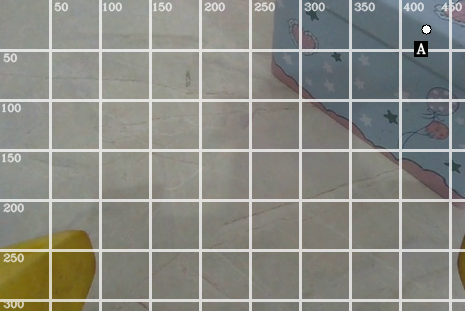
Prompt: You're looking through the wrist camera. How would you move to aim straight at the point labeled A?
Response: 4.8 cm to the right and 4.6 cm up

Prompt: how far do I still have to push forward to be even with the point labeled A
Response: about 4.6 cm

